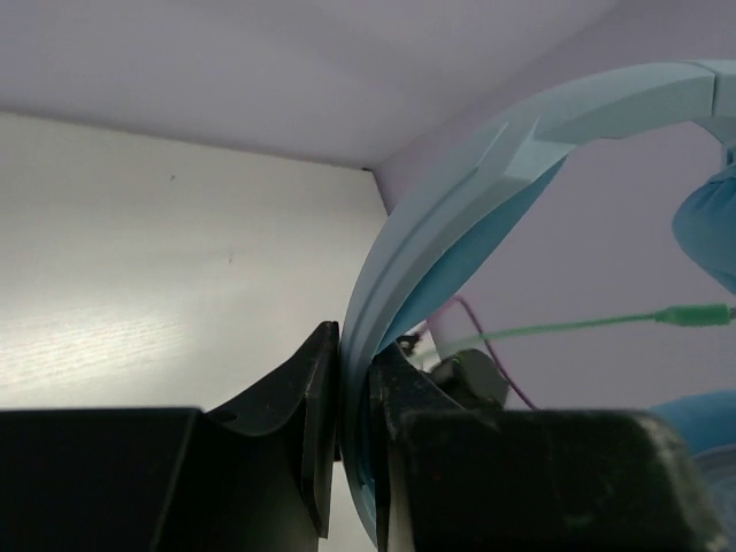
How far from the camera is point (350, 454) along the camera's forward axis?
118mm

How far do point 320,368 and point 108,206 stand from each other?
0.555 meters

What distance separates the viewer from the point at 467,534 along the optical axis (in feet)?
0.094

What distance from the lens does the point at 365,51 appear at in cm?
60.4

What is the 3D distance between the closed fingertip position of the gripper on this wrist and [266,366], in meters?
0.521

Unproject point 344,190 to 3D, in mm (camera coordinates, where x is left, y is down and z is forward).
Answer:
(56, -192, 937)

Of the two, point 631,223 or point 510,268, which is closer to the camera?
point 631,223

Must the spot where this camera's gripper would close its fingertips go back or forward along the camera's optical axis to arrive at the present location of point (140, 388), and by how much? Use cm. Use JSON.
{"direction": "forward", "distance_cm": 35.2}

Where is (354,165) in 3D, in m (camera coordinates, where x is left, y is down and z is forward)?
(0.035, -0.251, 0.962)

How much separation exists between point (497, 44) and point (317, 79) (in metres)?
0.287

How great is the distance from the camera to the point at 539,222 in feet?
2.756

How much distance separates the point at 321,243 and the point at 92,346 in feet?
1.401

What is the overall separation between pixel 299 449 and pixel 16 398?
1.561 ft

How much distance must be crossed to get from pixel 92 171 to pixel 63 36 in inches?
6.33

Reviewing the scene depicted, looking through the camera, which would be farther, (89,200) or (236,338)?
(236,338)

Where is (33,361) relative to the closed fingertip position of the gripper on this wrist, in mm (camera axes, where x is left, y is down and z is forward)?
(325, 61, 287)

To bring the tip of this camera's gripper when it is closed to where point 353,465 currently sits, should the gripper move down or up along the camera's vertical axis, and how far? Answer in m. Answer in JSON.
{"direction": "down", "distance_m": 0.032}

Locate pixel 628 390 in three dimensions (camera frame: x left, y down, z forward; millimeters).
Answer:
(-451, 189, 781)

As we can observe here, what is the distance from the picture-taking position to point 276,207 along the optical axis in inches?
30.29

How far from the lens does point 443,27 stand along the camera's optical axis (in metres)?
0.606

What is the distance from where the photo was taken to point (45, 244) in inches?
18.86

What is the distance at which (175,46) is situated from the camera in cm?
48.7

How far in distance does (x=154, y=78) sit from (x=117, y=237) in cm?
19.3

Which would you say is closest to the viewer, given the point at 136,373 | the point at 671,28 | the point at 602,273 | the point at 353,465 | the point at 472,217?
the point at 472,217

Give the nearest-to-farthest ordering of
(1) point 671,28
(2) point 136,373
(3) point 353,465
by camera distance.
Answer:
1. (3) point 353,465
2. (2) point 136,373
3. (1) point 671,28

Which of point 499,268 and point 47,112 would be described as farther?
point 499,268

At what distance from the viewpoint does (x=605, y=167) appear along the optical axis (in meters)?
0.767
